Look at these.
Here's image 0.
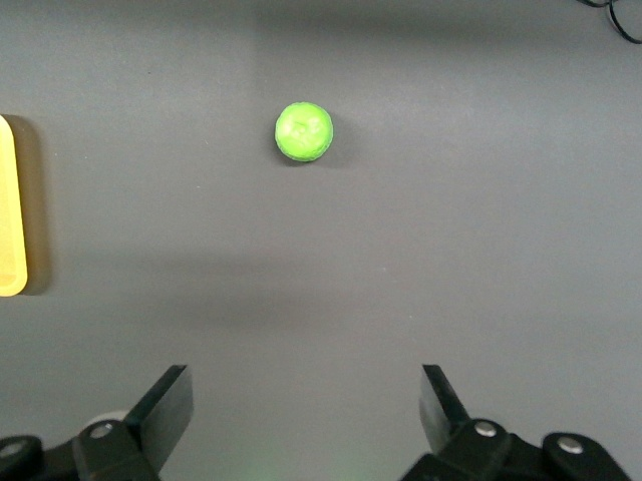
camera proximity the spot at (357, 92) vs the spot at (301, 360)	spot at (357, 92)
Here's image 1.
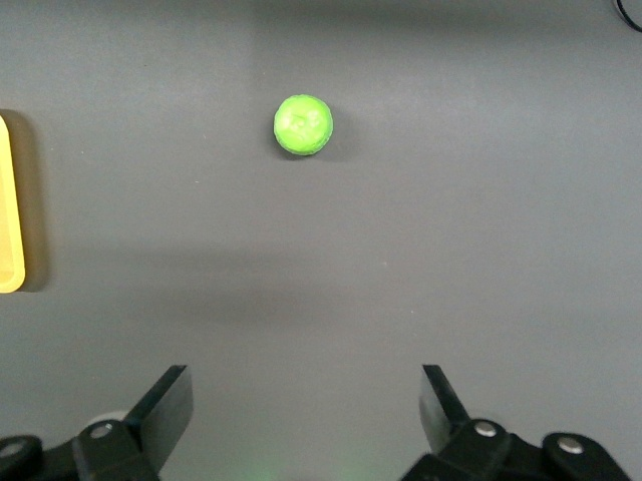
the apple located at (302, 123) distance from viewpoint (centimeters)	45.2
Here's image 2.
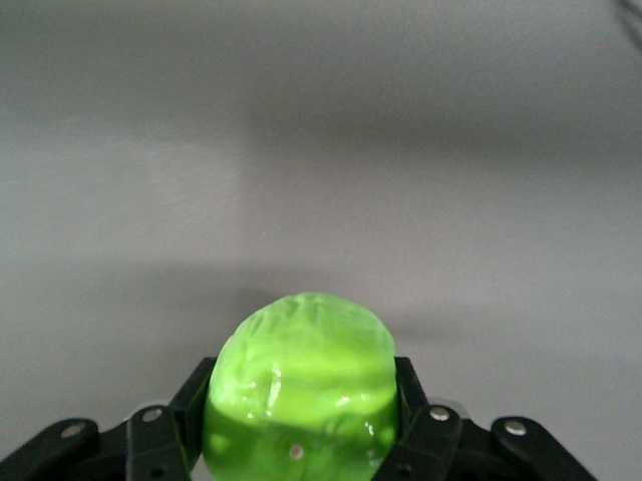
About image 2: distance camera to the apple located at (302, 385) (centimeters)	11.4
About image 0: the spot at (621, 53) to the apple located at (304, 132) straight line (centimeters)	42.8
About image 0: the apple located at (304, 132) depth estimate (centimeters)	46.1
